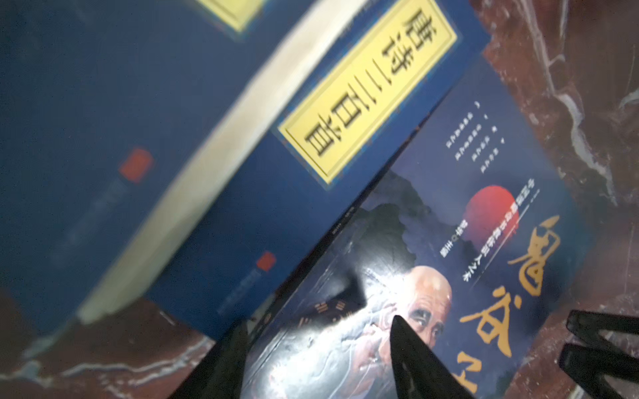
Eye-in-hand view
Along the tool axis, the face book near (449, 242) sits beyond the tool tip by 3 centimetres.
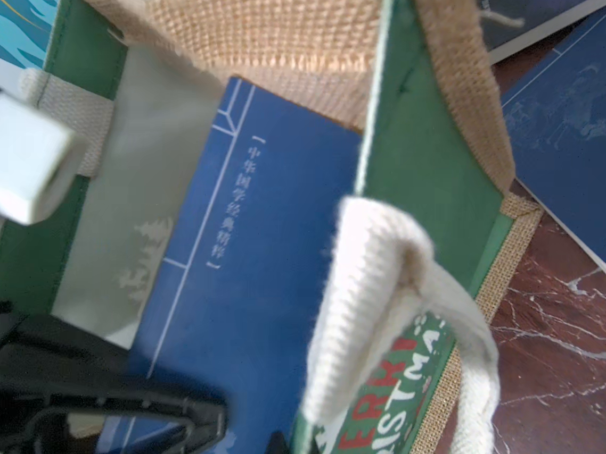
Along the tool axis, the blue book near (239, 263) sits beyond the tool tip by 5 centimetres.
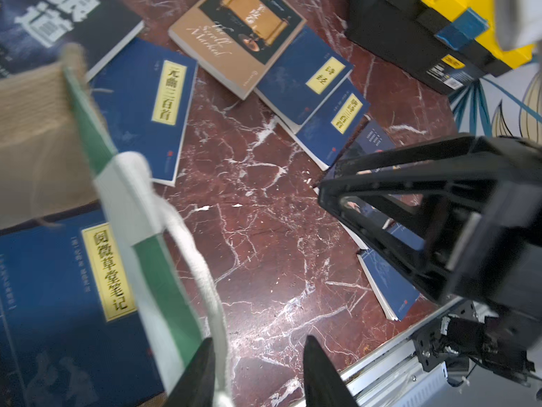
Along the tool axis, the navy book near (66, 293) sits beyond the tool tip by 12 centimetres.
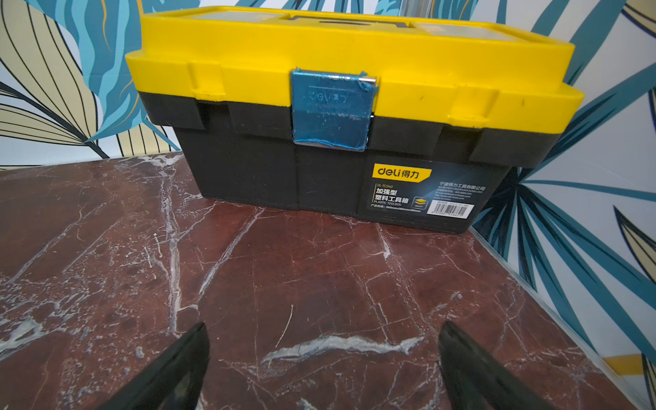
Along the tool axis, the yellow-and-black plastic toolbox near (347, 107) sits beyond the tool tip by 13 centimetres.
